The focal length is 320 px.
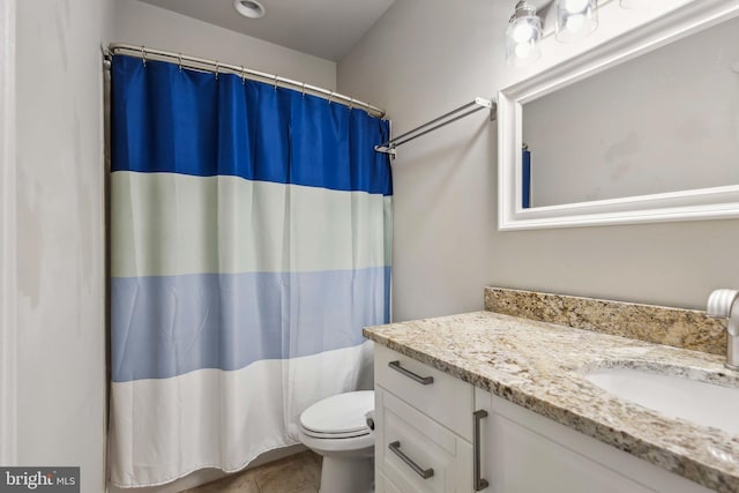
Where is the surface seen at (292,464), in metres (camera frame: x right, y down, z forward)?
(-0.42, 1.20, 1.76)

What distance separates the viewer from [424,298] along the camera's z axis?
167cm

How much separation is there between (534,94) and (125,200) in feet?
5.29

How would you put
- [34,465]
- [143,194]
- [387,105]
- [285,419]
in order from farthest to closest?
[387,105] → [285,419] → [143,194] → [34,465]

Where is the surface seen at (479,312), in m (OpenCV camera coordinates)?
(0.44, 0.26, 1.29)

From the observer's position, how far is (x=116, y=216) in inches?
50.0

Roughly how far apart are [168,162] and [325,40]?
1412 millimetres

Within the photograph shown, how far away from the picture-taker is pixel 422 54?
1.67 meters

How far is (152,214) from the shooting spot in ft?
4.43

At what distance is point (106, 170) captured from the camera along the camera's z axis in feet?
4.26

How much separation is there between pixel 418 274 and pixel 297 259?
637 mm

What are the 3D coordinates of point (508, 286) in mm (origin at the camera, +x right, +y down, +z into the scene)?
(543, 158, 1254)

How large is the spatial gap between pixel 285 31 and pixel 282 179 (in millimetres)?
1148

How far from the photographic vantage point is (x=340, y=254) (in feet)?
5.71

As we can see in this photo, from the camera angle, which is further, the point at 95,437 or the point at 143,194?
the point at 143,194

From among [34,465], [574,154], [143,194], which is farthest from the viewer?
[143,194]

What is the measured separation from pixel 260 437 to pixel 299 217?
107cm

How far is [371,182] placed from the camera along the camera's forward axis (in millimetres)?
1858

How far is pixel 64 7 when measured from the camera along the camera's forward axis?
2.40ft

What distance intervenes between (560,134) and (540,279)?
51cm

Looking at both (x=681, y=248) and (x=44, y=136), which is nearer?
(x=44, y=136)

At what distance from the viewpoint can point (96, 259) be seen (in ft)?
3.59

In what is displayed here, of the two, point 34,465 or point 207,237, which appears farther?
point 207,237
